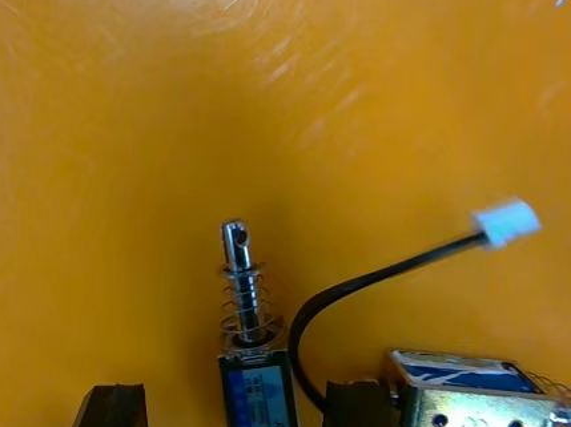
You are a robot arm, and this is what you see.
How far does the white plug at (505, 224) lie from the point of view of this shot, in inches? 4.4 inches
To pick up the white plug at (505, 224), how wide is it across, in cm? 1.1 centimetres
